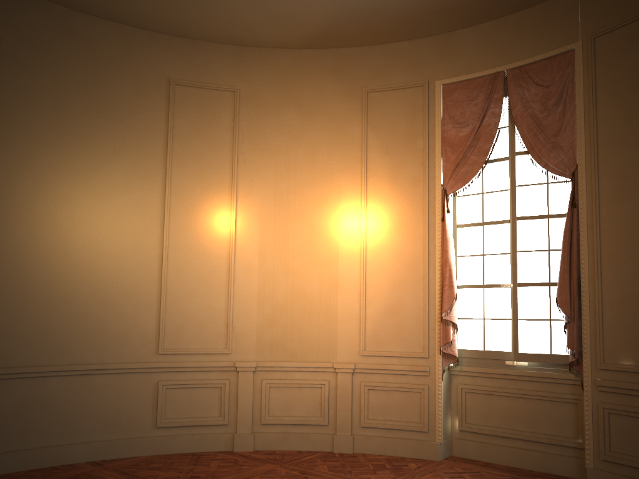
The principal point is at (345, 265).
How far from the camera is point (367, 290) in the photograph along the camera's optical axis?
5.70m

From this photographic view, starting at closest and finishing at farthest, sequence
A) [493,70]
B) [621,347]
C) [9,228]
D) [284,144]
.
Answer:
[621,347]
[9,228]
[493,70]
[284,144]

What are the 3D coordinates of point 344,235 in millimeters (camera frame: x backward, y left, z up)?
(-5793, 10, 310)

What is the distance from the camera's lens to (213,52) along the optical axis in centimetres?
590

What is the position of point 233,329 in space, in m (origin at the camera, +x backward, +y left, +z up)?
(-5.70, 1.15, -0.66)

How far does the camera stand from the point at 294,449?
561cm

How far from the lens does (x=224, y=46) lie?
594 cm

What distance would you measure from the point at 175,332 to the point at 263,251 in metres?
1.20

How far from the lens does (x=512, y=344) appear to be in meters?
5.21

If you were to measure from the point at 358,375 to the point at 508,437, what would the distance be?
5.07ft

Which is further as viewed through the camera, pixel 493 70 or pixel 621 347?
pixel 493 70

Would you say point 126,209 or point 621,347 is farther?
point 126,209

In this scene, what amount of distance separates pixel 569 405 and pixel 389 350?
1721 millimetres

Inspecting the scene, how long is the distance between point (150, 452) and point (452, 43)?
503cm

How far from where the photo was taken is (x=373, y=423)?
5.53 m

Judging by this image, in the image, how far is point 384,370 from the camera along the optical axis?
556cm

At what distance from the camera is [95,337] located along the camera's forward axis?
206 inches

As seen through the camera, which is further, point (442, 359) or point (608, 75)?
point (442, 359)

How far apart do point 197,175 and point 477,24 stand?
3.20 metres

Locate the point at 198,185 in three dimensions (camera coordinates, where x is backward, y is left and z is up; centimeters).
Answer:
(-574, 152, 83)

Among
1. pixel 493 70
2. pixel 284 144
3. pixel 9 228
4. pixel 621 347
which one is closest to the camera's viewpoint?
pixel 621 347

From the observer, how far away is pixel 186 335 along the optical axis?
5.58 meters

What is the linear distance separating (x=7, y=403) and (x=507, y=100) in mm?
5349
